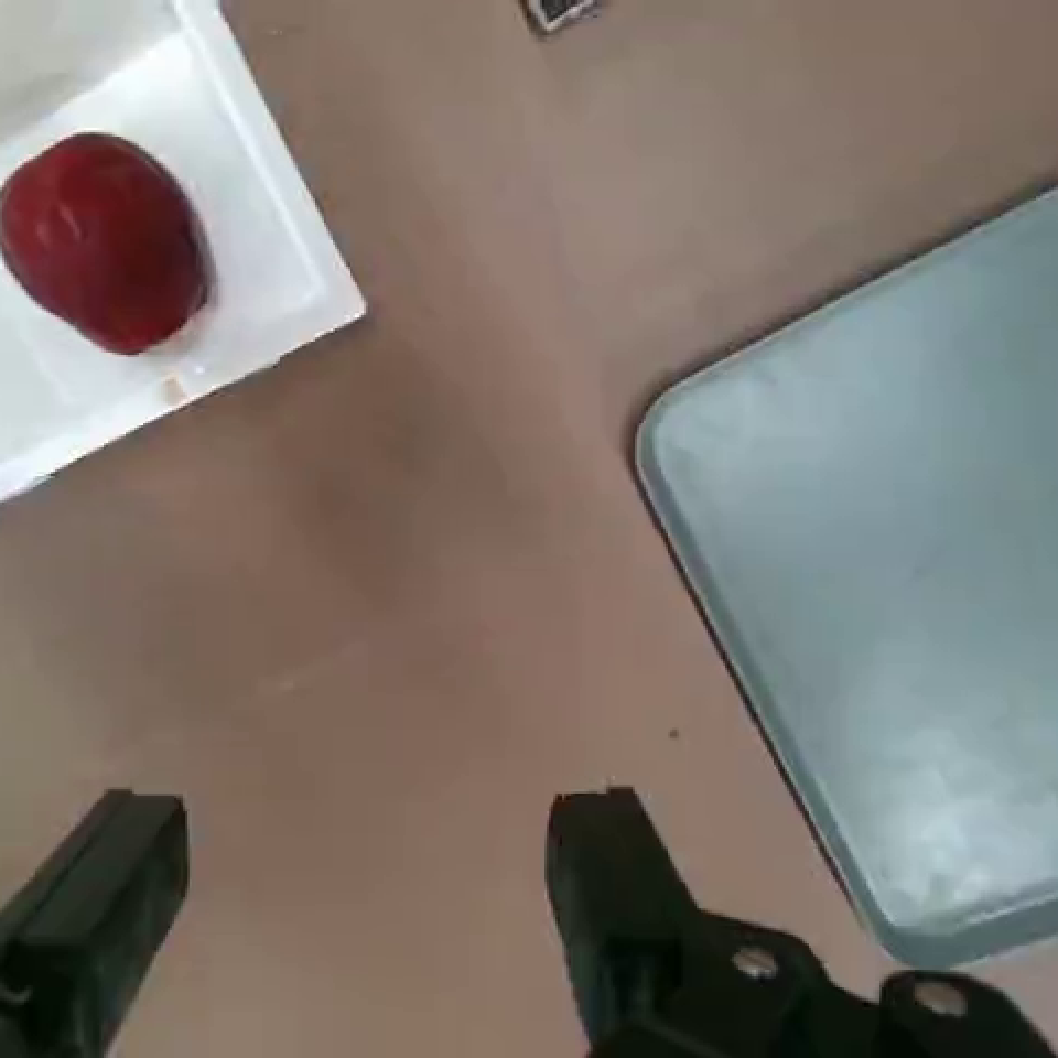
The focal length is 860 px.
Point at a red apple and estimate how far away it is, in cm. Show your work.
Pixel: (100, 236)
Edge pixels: (43, 305), (171, 177)
Apparent size = √((171 − 43)² + (305 − 177)²) = 181 px
Physical size ≈ 7.4 cm
Distance = focal length × physical size ÷ apparent size = 860 × 7.4 ÷ 181 = 35.2 cm
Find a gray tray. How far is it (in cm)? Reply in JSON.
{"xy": [889, 490], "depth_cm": 38.4}
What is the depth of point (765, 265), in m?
0.362
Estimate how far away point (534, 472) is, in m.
0.403
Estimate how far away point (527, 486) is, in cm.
40.6
